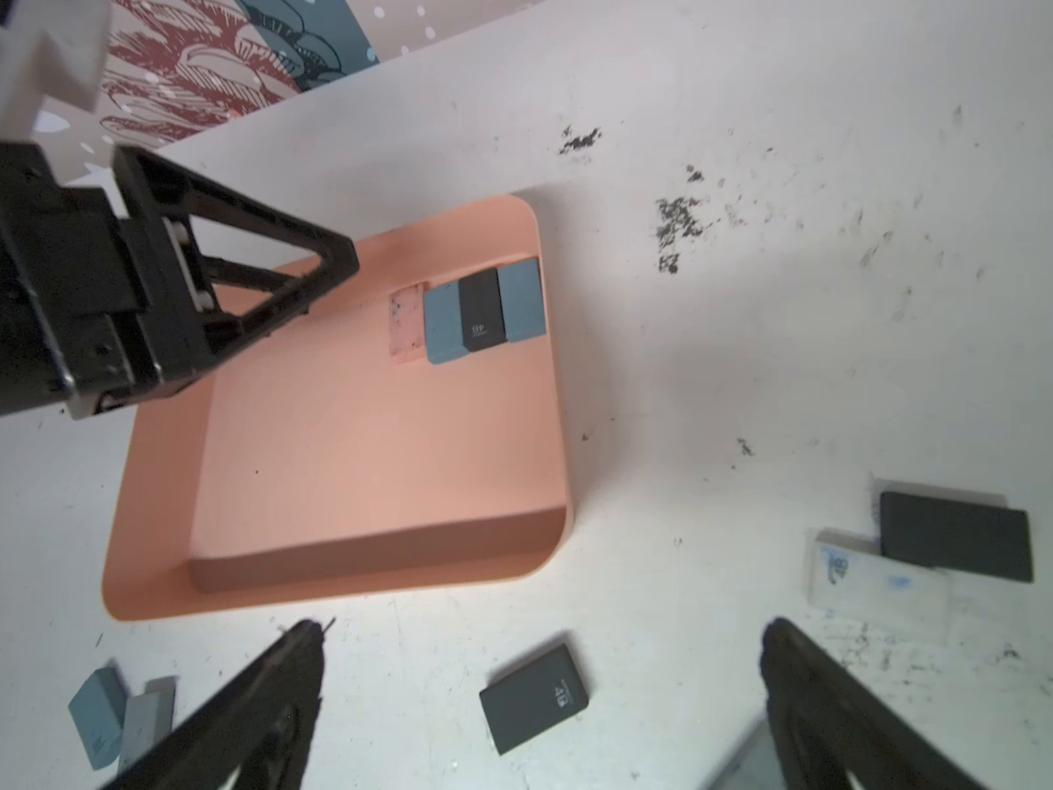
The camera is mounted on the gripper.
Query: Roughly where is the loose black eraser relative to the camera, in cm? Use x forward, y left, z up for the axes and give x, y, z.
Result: (19.8, 0.4, -12.8)
